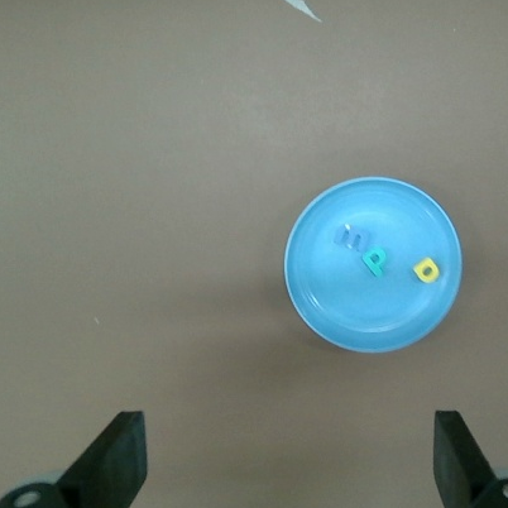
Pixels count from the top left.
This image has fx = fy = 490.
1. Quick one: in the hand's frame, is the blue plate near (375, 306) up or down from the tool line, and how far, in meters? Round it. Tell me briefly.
It's 0.05 meters down in the gripper's frame.
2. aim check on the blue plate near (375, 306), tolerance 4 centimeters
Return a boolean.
false
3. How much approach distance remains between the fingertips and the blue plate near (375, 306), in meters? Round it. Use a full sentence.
Depth-wise, along the approach, the blue plate near (375, 306) lies in front of the fingers by 0.40 meters.
